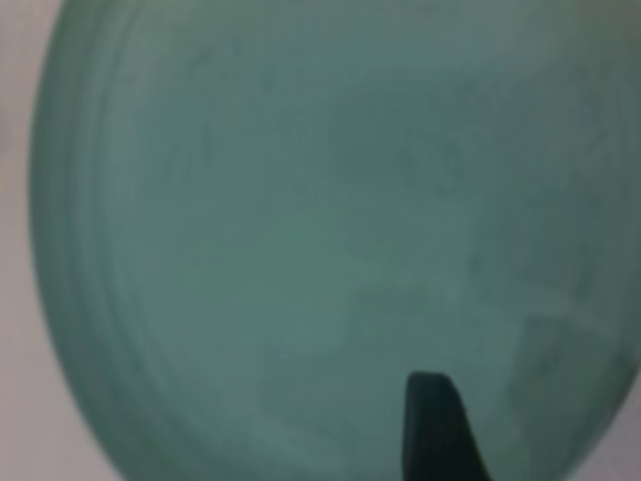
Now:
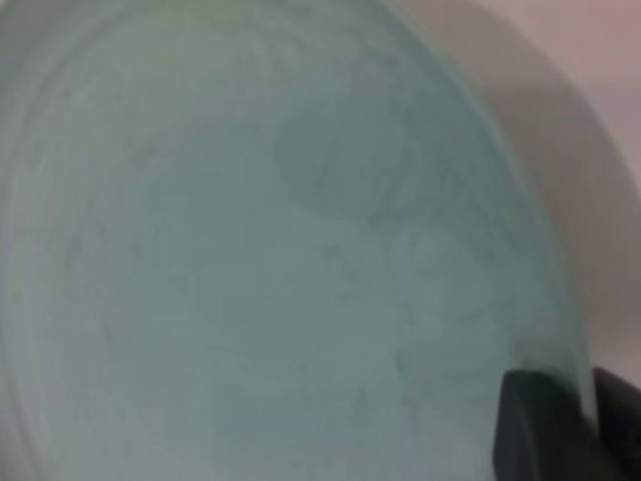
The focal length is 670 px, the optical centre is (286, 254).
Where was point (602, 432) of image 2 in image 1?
on the gripper
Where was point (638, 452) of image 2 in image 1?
on the gripper
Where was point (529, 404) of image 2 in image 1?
on the gripper
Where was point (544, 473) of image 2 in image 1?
on the gripper
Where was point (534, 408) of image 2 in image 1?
on the gripper
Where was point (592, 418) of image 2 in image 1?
on the gripper
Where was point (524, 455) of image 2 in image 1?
on the gripper
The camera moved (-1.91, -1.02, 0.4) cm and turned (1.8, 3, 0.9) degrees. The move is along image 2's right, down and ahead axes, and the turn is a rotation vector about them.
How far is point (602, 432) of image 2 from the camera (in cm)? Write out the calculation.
Same point in image 1: it moves with the camera, so can't triangulate
Depth: about 11.4 cm
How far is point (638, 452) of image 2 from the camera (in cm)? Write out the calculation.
Same point in image 1: it moves with the camera, so can't triangulate
Depth: about 10.5 cm
